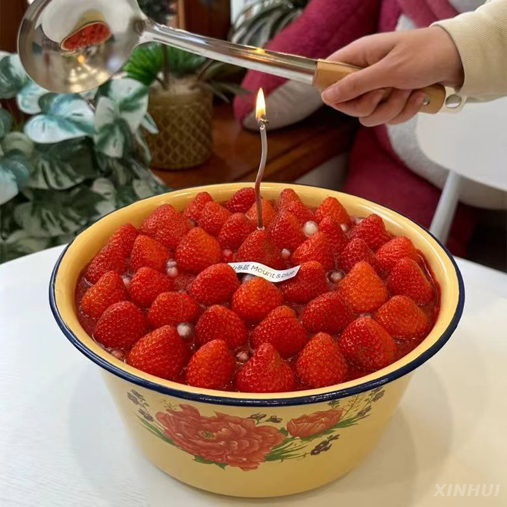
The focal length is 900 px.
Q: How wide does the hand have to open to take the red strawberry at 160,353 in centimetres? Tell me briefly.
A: Around 3.4 centimetres, I'd say.
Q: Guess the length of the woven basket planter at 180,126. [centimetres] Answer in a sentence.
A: It's about 10.8 centimetres long.
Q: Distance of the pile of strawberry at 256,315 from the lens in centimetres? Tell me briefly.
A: Roughly 53.6 centimetres.
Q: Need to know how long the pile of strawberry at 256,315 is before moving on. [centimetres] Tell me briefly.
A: Estimated 22.0 centimetres.
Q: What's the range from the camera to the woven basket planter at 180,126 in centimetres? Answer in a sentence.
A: The camera is 108.9 centimetres from the woven basket planter at 180,126.
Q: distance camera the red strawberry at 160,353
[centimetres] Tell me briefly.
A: 49.9 centimetres or so.
